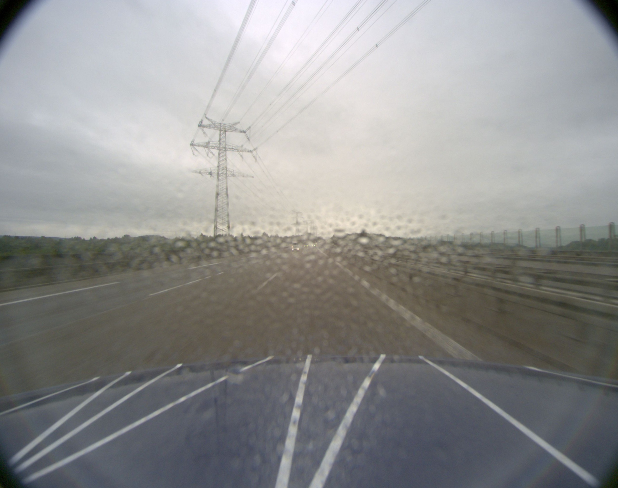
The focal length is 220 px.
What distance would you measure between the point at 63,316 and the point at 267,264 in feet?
46.2

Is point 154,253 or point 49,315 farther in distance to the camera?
point 154,253

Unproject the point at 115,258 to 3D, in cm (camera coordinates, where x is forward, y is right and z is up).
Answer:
(1697, -1521, -98)

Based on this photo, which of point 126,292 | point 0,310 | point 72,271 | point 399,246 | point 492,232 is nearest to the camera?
point 0,310

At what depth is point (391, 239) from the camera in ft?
231

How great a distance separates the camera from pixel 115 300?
24.5 ft

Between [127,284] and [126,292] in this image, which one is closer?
[126,292]

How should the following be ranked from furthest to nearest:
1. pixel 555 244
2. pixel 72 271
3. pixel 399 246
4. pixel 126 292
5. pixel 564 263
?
1. pixel 399 246
2. pixel 555 244
3. pixel 564 263
4. pixel 72 271
5. pixel 126 292

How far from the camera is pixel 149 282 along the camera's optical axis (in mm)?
11383

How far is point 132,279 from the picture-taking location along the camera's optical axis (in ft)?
41.2

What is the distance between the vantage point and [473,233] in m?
34.5

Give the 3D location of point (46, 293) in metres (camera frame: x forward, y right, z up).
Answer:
(8.98, -10.90, -1.96)

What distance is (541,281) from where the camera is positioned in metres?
5.56

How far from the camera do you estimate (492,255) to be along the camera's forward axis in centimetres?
2938

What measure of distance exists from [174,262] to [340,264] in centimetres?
1763

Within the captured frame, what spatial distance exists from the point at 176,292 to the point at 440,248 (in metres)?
46.5

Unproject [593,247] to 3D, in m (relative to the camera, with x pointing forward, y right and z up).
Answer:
(19.64, 25.67, -0.07)

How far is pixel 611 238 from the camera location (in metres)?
18.5

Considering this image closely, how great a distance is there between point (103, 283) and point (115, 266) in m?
6.21

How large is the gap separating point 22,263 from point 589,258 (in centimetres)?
4007

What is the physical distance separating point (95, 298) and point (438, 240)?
4977 centimetres

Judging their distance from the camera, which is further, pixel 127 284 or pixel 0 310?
pixel 127 284

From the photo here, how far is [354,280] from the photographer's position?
9.79 metres
